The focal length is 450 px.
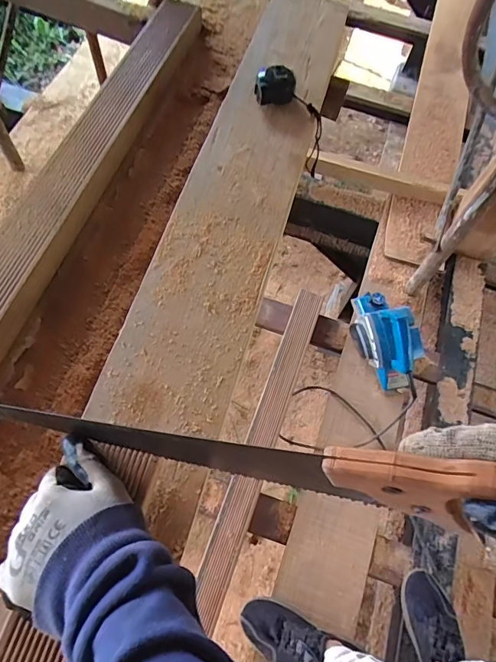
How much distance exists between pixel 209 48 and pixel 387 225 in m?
0.735

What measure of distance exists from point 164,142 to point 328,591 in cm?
95.1

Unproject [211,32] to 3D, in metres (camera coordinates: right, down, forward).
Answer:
(-0.073, -0.599, 0.895)

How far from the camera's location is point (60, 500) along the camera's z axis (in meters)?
0.334

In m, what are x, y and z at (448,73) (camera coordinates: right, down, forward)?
(0.735, -0.943, 1.632)

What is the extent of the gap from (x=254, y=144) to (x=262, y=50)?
236mm

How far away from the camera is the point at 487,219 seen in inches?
45.46

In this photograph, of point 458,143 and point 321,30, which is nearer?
point 321,30

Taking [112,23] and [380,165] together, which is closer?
[112,23]

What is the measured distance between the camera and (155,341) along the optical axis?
51.4 cm

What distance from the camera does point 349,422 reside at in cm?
111.7

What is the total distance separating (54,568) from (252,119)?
648 mm

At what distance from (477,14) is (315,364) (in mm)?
1625

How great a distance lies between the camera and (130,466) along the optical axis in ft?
1.294

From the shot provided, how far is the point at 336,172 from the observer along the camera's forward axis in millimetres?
1403

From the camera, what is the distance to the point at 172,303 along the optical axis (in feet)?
1.764

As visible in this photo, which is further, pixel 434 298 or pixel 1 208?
pixel 434 298

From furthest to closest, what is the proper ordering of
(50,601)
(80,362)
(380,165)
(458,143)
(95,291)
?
1. (380,165)
2. (458,143)
3. (95,291)
4. (80,362)
5. (50,601)

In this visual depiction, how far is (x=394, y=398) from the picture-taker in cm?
113.4

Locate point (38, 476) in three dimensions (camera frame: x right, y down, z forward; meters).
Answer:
(-0.226, 0.157, 0.481)

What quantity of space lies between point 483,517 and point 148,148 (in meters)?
0.685

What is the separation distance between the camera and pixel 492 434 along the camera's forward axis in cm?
27.2

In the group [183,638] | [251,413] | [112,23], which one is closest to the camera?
[183,638]
